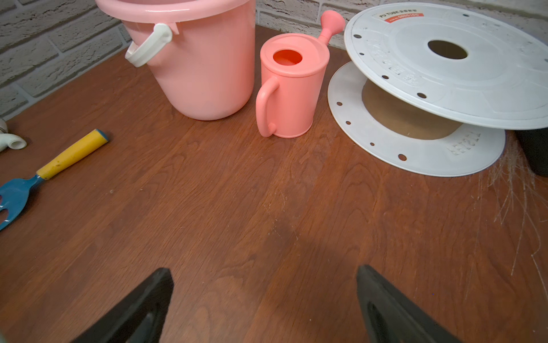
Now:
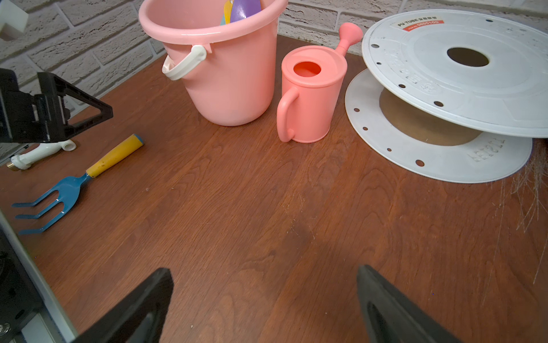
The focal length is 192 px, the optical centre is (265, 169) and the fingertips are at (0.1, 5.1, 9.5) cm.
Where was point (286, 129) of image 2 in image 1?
[266, 123]
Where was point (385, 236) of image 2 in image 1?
[370, 234]
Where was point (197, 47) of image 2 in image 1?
[160, 25]
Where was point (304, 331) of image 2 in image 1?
[288, 340]
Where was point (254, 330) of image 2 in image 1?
out of view
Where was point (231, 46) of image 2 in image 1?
[202, 28]
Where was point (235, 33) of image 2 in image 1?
[206, 11]
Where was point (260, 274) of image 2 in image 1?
[239, 281]
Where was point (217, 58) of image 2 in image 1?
[186, 41]
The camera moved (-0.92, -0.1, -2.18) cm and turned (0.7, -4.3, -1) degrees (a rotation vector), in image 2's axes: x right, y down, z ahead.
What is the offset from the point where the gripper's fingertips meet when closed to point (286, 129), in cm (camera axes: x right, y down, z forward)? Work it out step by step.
In image 1: (266, 123)
Lens distortion: small
Without the rotation = (266, 123) rotated by (-0.7, 4.3, 1) degrees = (281, 125)
Shift in x = 281 - 286 = -5 px, too small to triangulate
Depth: about 31.4 cm
Right of the camera: about 3.4 cm
Down from the camera: about -6.0 cm
Offset = (right, down, depth) - fingertips = (3.4, -6.0, 31.4) - (0.1, 5.1, 9.5) = (3.3, -11.1, 21.9) cm
Would closing now pinch that exact spot? no
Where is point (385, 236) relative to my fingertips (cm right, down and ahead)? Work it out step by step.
In image 1: (370, 234)
Lens distortion: small
Without the rotation = (370, 234) rotated by (-0.7, 4.3, 1) degrees = (389, 242)
Shift in y = 242 - 236 = 6 px, too small to triangulate
Depth: about 26.3 cm
Right of the camera: about 16.5 cm
Down from the camera: about 8.7 cm
Offset = (right, down, depth) - fingertips = (16.5, 8.7, 26.3) - (0.1, 5.1, 9.5) = (16.4, 3.6, 16.8) cm
Would closing now pinch that exact spot? no
